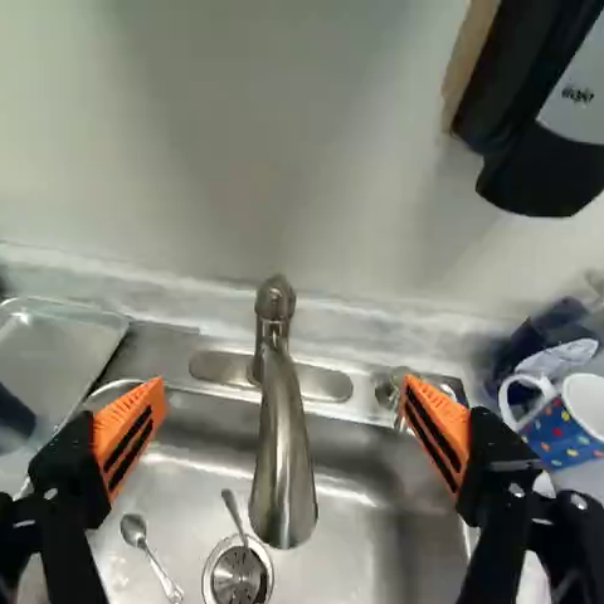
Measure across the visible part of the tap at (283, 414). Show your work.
Real size ≈ 23.4 cm
Edge pixels: (283, 276), (283, 549)
Apparent size = 549 - 276 = 273 px
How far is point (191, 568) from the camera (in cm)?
47.9
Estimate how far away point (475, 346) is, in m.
0.476
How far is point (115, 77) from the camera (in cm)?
30.1
